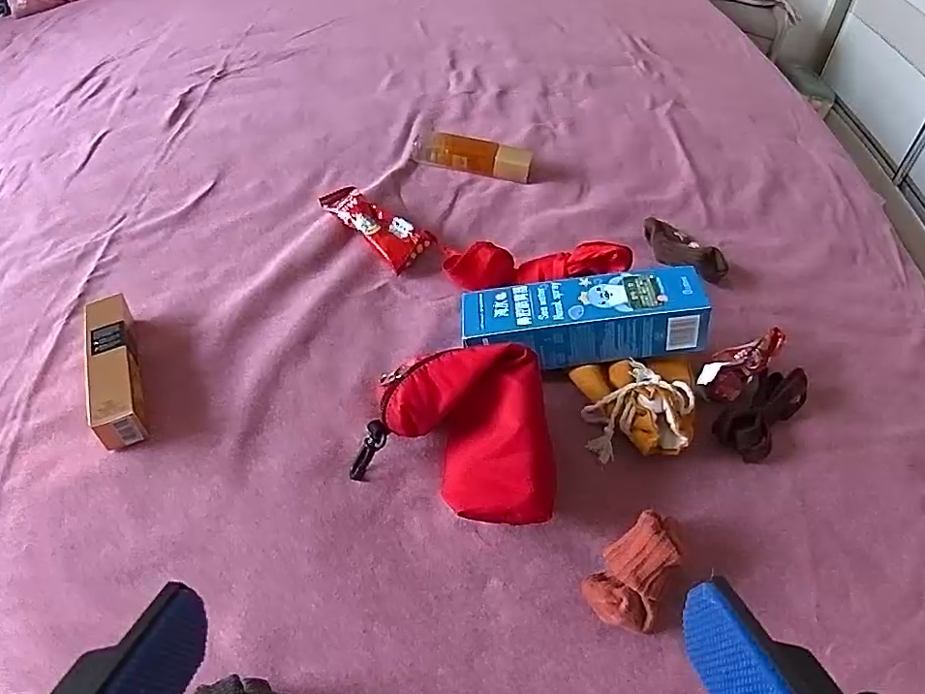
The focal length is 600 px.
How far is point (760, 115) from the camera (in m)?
0.713
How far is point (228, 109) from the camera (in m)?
0.634
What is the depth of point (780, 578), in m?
0.369
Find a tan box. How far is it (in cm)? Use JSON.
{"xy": [111, 372], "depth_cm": 38.7}
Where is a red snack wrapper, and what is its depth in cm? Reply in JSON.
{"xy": [377, 226], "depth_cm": 49.8}
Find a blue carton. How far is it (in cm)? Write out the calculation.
Pixel: (584, 315)
Endpoints: (580, 278), (591, 363)
Size in the image = sqrt((591 - 580)**2 + (363 - 278)**2) = 86 px
Real size ~ 6.2 cm
Depth = focal length * real size / size in the image = 600 * 6.2 / 86 = 43.3 cm
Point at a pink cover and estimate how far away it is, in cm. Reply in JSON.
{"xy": [248, 94], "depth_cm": 65.4}
